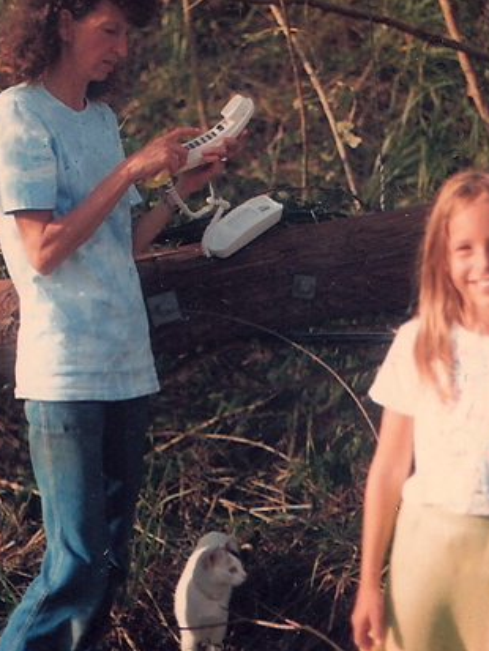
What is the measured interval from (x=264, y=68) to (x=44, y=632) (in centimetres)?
329

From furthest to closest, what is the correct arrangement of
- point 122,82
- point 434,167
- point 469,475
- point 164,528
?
point 434,167, point 164,528, point 122,82, point 469,475

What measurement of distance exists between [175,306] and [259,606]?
0.88 m

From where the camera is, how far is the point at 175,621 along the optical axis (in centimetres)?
321

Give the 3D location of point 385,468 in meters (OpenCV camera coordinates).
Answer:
(0.27, 0.27, 2.16)

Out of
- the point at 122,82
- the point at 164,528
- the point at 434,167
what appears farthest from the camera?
the point at 434,167

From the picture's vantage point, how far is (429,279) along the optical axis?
7.14 feet

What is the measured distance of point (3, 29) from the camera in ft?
8.54

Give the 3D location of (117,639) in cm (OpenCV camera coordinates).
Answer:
(-35, 86, 315)

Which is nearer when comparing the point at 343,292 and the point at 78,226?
the point at 78,226

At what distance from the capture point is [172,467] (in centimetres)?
382

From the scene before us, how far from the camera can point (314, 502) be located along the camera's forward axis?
3516 mm

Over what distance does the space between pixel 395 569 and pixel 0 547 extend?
1828 mm

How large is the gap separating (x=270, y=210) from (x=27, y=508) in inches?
56.2

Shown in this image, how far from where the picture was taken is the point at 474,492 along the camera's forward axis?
204cm

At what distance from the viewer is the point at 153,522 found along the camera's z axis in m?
3.60

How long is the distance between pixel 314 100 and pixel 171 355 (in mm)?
2196

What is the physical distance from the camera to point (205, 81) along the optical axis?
5177 mm

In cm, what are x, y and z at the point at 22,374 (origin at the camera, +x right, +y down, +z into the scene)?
(-48, 11, 248)

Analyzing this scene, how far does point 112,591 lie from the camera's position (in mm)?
2681

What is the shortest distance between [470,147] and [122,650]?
2559 millimetres

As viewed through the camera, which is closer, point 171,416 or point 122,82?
point 122,82

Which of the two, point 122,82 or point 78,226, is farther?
point 122,82
